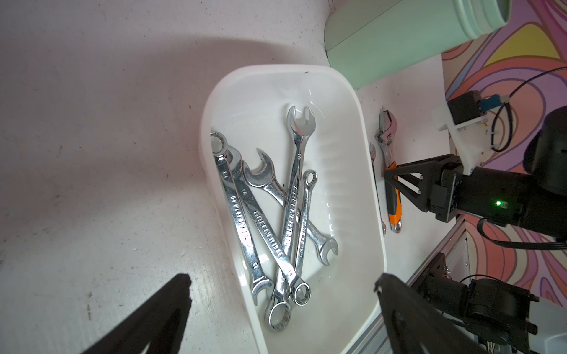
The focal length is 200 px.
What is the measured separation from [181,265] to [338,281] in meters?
0.189

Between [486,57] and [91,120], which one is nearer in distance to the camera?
[91,120]

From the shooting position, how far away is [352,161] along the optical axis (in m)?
0.228

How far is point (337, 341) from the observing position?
195 mm

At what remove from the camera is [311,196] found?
250 mm

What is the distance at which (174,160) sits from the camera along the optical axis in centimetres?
16.5

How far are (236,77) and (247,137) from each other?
0.238 feet

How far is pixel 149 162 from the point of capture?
155 millimetres

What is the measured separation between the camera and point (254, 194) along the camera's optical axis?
8.12 inches

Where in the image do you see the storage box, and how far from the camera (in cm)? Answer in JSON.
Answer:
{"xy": [365, 147], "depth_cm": 21.2}

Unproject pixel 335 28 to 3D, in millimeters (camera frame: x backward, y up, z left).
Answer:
(-254, 175, -67)

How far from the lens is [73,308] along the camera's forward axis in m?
0.131

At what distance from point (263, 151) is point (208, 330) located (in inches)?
6.52

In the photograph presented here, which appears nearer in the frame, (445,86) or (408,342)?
(408,342)

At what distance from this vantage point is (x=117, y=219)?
0.144 metres

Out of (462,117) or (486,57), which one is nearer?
(462,117)

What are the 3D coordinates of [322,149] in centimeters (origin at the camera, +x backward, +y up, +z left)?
(-25.3, 2.9, -4.9)

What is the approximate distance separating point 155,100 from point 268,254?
6.78 inches
